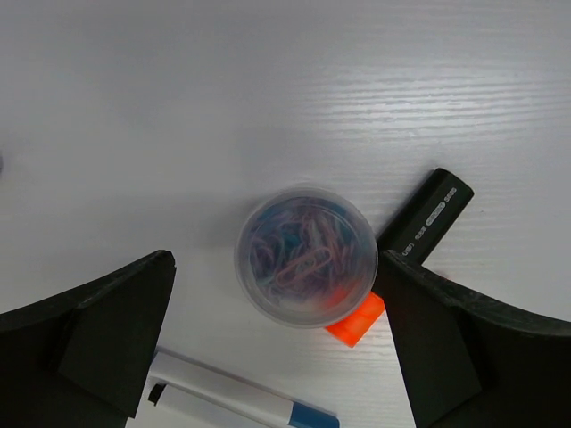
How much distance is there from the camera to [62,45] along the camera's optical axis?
18.3 cm

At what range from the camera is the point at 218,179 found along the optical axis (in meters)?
0.189

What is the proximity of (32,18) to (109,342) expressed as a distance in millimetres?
183

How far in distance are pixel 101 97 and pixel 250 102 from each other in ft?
0.264

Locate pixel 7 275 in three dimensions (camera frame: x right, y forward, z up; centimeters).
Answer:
(-16.4, 20.2, -3.3)

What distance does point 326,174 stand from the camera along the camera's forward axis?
186 millimetres

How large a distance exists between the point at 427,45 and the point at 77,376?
19.7 cm

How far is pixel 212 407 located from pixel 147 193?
0.131 metres

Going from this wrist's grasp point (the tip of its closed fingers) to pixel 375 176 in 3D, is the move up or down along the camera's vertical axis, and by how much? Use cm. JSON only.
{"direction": "up", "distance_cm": 3.9}

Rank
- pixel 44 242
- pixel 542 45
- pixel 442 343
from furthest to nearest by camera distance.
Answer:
1. pixel 44 242
2. pixel 542 45
3. pixel 442 343

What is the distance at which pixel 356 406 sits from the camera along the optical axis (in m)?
0.204

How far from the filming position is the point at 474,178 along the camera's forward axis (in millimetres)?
183

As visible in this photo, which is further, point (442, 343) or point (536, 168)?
point (536, 168)

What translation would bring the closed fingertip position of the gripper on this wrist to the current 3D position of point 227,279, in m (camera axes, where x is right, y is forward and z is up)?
(-0.028, 0.047, -0.018)

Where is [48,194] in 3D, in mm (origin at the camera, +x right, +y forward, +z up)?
(-134, 194, 14)

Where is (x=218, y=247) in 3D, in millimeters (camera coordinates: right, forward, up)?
(-39, 194, -16)

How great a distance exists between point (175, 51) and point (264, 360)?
177 millimetres

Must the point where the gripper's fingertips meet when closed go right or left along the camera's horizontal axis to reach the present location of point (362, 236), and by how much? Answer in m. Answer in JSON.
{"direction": "right", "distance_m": 0.035}

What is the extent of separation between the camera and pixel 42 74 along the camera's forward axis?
185 millimetres

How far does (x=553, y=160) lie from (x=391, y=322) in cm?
12.8

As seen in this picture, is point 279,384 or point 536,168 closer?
point 536,168

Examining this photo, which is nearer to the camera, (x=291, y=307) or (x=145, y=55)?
(x=291, y=307)

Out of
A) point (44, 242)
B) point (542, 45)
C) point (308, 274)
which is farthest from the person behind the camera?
point (44, 242)

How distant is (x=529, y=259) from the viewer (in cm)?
18.7

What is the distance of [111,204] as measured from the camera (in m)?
0.193

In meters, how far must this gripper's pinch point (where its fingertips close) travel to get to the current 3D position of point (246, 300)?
0.059

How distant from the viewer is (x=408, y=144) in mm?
182
